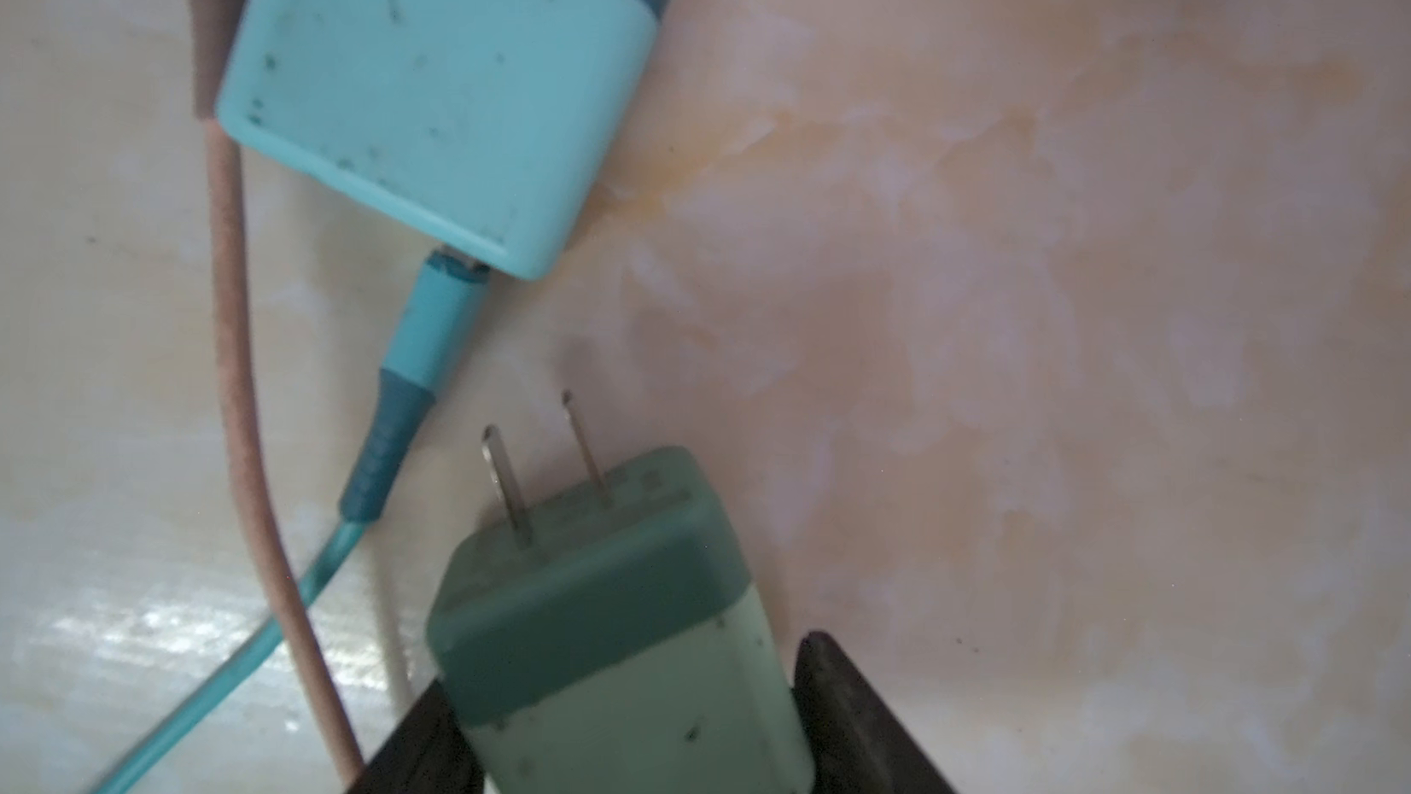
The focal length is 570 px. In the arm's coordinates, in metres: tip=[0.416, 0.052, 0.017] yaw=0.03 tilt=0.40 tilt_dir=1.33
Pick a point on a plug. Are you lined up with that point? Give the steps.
Plug: pixel (600, 637)
Where the gripper would land: (635, 667)
Offset right in the image: about -0.007 m
Offset up in the image: about 0.016 m
Image right, in the arm's axes = (cos(yaw), sin(yaw)) = (cos(0.03), sin(0.03)) = (1.000, 0.030)
Image up, in the arm's axes = (-sin(yaw), cos(yaw)) = (-0.030, 1.000)
Move = offset right * image right + offset up * image up = -0.007 * (1.000, 0.030) + 0.016 * (-0.030, 1.000) = (-0.007, 0.016) m
New position = tip + move = (0.416, 0.052) + (-0.007, 0.016) = (0.409, 0.068) m
Distance to move = sqrt((-0.007)^2 + 0.016^2) = 0.017 m
Lined up (within 0.02 m)? 0.017 < 0.02, so yes
